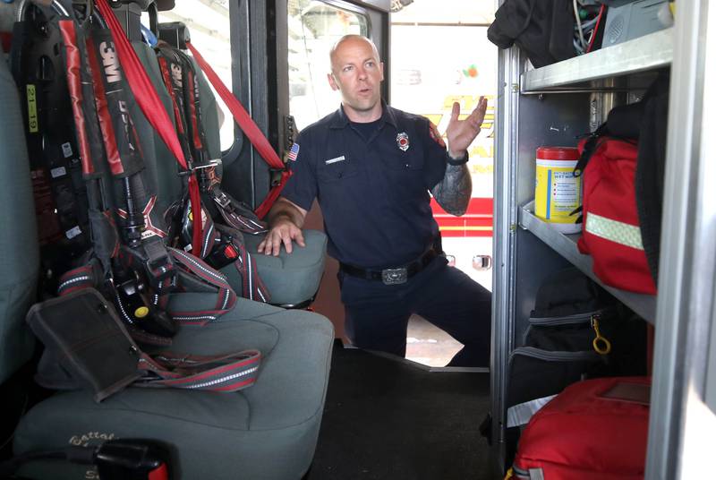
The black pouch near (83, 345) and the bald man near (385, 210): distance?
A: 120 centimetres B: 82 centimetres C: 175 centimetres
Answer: C
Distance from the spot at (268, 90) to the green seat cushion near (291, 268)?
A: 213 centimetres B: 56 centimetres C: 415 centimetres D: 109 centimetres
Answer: D
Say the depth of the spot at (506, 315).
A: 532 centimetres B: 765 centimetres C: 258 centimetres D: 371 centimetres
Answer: C
